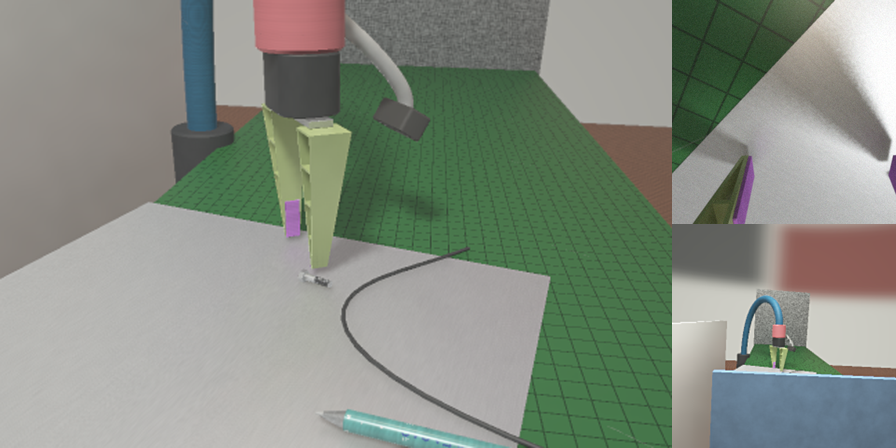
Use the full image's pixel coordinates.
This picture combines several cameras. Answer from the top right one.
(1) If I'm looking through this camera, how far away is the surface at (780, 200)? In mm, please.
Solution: 151 mm
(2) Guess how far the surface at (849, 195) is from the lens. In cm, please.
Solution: 14.8 cm
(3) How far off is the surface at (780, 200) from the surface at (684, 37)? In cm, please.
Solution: 9.9 cm
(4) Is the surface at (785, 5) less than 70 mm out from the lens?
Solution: no
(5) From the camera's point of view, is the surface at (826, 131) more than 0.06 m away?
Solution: yes
